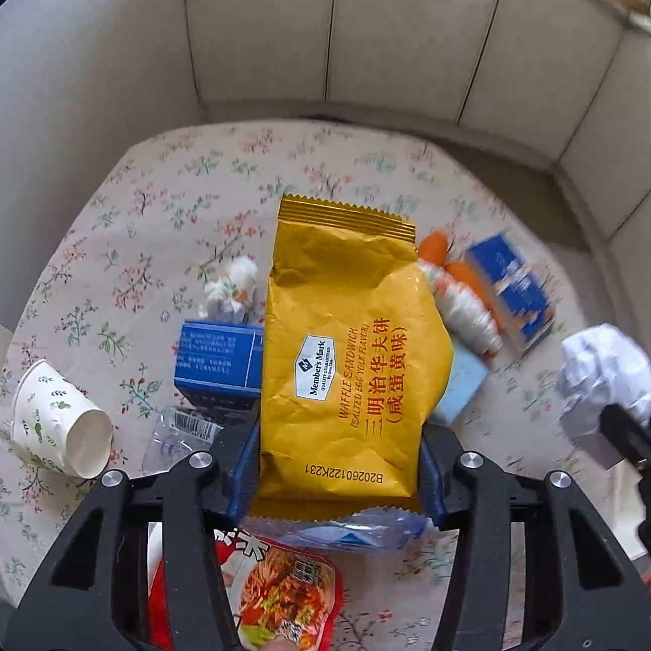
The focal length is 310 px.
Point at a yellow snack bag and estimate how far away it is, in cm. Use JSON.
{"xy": [356, 353], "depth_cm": 10.7}
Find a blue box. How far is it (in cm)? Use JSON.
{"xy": [219, 360], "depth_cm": 15.8}
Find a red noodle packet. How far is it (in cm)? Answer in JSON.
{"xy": [263, 581], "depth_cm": 9.3}
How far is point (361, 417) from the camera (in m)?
0.096
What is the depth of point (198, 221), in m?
0.257
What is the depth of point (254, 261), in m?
0.249
